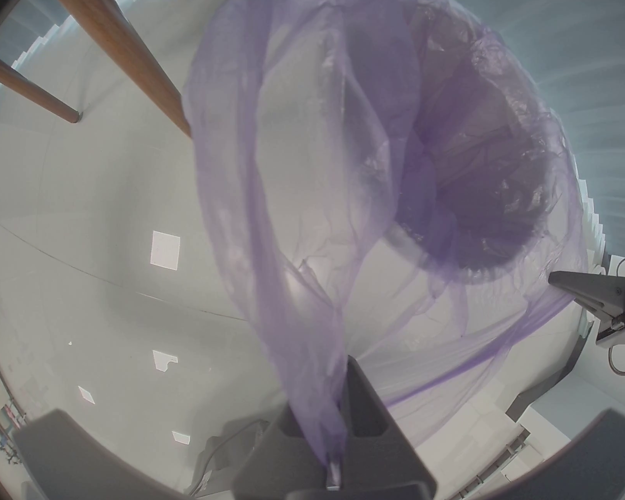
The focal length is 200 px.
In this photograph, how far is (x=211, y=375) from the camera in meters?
0.355

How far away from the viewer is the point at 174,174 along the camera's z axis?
30.5 centimetres

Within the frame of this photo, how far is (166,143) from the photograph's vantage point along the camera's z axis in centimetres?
29.2

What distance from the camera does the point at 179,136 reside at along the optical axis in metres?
0.294

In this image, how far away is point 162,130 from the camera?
0.287m

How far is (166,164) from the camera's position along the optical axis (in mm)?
301

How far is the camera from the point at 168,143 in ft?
0.959

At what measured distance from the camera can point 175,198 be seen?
31.1 cm

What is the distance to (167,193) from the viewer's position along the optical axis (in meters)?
0.311

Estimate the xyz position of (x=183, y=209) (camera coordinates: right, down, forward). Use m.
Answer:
(-0.224, -0.070, 0.314)

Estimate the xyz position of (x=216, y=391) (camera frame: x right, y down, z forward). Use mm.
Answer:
(-216, 306, 360)
